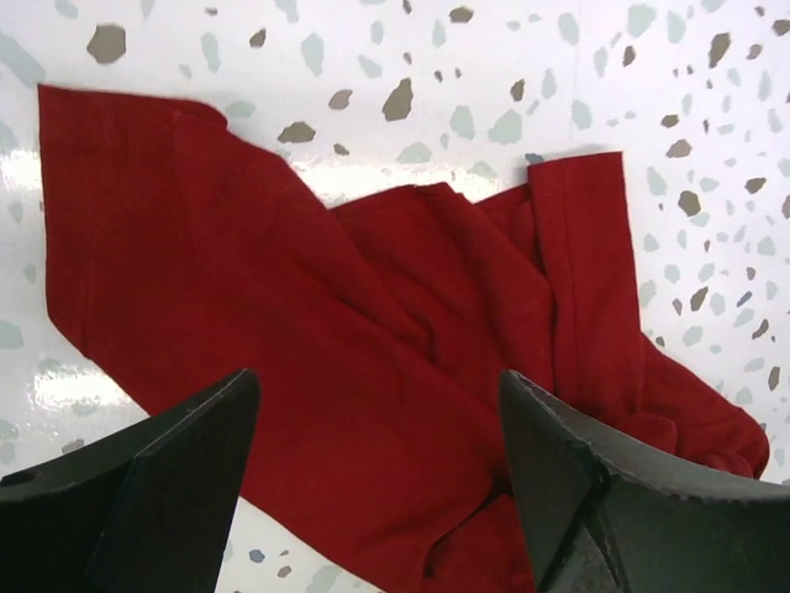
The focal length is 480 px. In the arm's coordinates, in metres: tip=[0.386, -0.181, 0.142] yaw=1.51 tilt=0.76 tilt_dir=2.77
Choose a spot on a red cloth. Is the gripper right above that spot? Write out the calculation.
Red cloth: pixel (379, 311)
Spot straight below the gripper: (324, 319)
Error right in the picture ≈ 0.030 m
Error up in the picture ≈ 0.003 m
Picture right, in the arm's axes = (cos(yaw), sin(yaw)) = (cos(1.51), sin(1.51)) = (0.061, 0.998)
Picture up, in the arm's axes = (-sin(yaw), cos(yaw)) = (-0.998, 0.061)
Move = error right × picture right + error up × picture up = 0.030 × (0.061, 0.998) + 0.003 × (-0.998, 0.061) = (-0.001, 0.030) m
Target = tip + move = (0.386, -0.181) + (-0.001, 0.030) = (0.385, -0.151) m
Length of the move = √((-0.001)² + 0.030²) = 0.030 m
Lined up (within 0.02 m)? 0.030 ≥ 0.02, so no
